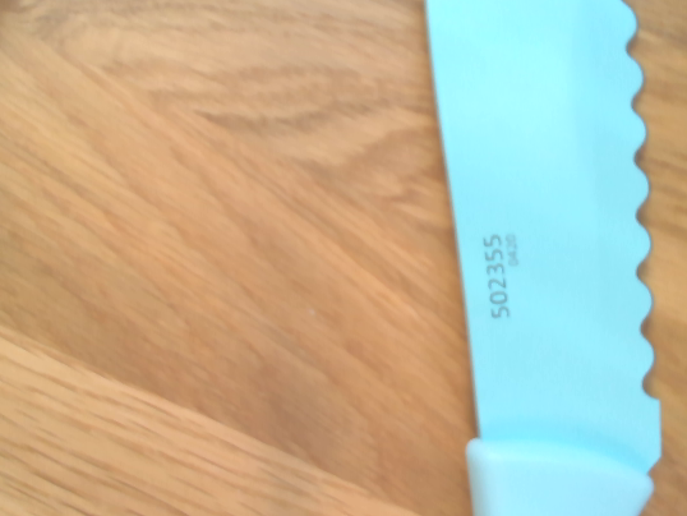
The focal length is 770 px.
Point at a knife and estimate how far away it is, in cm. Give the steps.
Location: (551, 194)
Edge pixels: (459, 250), (646, 233)
Apparent size = √((646 - 459)² + (250 - 233)²) = 188 px
Actual size ≈ 3.4 cm
Distance from the camera = focal length · actual size / apparent size = 770 · 3.4 / 188 = 13.9 cm
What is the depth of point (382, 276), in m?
0.142
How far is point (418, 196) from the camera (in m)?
0.141
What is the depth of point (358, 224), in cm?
14.1
